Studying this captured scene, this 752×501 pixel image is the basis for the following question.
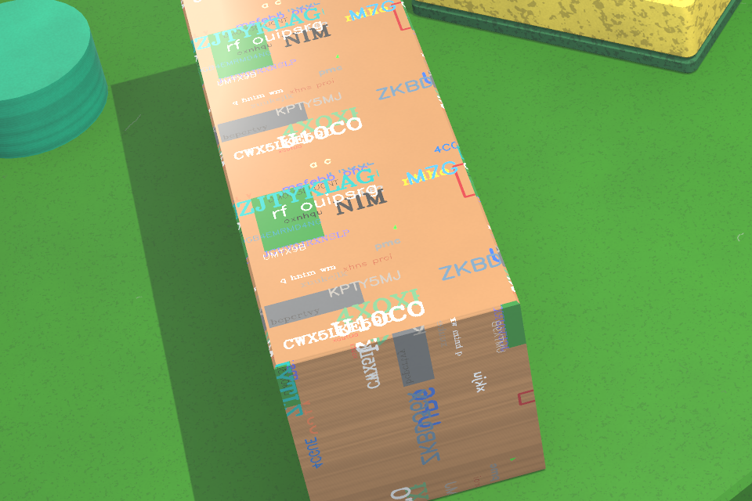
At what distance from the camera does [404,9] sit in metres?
0.69

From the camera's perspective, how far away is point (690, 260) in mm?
688

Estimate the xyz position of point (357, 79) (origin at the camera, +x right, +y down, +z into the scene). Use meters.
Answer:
(-0.006, -0.053, 0.667)

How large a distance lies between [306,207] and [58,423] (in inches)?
4.58

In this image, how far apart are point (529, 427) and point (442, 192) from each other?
0.07 m

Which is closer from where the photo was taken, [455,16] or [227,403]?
[227,403]

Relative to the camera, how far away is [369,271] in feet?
1.98

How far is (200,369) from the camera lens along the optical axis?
2.255ft

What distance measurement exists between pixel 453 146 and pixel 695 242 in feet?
0.33

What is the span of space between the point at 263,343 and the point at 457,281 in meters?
0.11

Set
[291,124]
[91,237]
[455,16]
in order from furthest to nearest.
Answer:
[455,16] > [91,237] > [291,124]

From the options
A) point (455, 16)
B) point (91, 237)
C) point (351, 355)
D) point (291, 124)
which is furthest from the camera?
point (455, 16)

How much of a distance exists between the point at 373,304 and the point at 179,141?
0.20 m

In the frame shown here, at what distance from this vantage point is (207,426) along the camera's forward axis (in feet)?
2.20

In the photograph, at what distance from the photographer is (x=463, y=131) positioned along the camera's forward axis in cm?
75.1

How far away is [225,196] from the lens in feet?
2.45

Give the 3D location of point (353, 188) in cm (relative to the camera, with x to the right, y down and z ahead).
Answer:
(-0.7, -1.8, 63.1)

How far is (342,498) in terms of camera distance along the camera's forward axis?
62.4cm

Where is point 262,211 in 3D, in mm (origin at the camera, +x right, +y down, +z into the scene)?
(-33, -11, 630)

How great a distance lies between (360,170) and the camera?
63.6cm

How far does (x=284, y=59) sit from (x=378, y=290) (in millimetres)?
112

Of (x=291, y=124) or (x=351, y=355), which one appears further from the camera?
(x=291, y=124)

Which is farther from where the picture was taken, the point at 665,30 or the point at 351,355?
the point at 665,30
